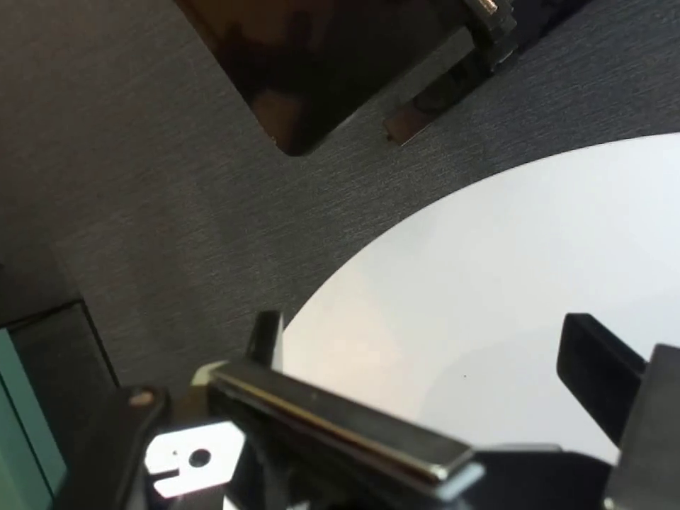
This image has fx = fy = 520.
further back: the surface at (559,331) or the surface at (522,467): The surface at (559,331)
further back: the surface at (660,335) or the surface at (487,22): The surface at (660,335)
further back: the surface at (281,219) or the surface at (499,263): The surface at (281,219)
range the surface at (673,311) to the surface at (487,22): 28.5 cm
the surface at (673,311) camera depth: 44.2 cm
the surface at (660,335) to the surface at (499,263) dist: 14.3 cm
